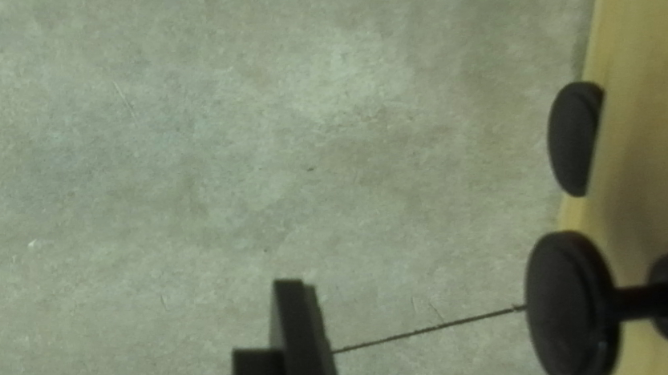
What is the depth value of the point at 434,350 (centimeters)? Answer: 32.5
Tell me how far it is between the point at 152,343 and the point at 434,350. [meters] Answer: 0.106
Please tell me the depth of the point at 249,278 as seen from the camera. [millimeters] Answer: 292
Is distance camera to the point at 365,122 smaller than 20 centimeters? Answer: No
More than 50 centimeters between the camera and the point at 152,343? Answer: No
